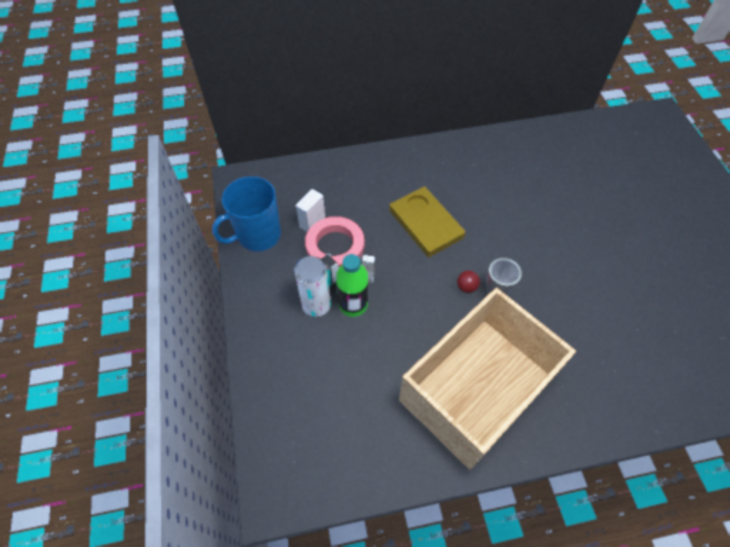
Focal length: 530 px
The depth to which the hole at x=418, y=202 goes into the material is 1.1 cm.
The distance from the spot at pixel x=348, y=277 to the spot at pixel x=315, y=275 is 5.5 cm.
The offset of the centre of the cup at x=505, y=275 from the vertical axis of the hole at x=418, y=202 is 24.8 cm.
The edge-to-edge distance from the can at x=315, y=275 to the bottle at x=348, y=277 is 1.5 cm.
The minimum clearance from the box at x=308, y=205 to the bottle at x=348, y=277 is 15.9 cm.
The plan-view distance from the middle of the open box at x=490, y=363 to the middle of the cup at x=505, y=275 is 19.3 cm.
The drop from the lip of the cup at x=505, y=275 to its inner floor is 8.2 cm.
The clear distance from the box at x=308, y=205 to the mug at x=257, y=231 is 3.6 cm.
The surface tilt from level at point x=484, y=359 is 0 deg.
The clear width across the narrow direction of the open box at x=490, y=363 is 14.6 cm.
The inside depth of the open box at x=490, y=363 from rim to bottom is 10.8 cm.
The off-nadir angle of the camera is 31 deg.
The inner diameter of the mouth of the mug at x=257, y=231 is 9.5 cm.
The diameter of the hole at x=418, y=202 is 4.3 cm.
